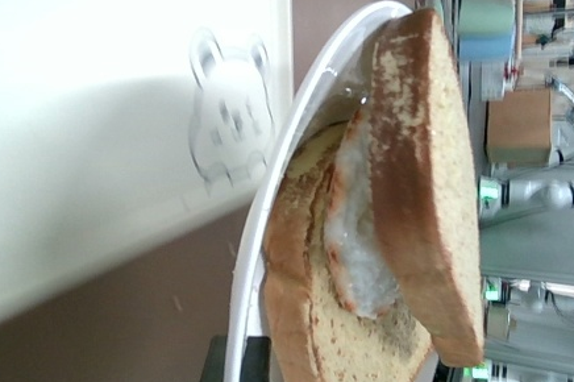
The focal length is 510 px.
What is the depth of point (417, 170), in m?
0.138
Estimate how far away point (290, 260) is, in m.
0.166
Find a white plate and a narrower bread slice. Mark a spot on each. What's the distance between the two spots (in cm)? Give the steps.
White plate: pixel (333, 88), depth ~ 17.0 cm
Narrower bread slice: pixel (420, 150), depth ~ 13.8 cm
Offset in the image plane ~ 3.0 cm
Depth offset = 17.0 - 13.8 = 3.2 cm
Total distance = sqrt(offset in the image plane**2 + depth offset**2) = sqrt(3.0**2 + 3.2**2) = 4.4 cm
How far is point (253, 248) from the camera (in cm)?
13.2
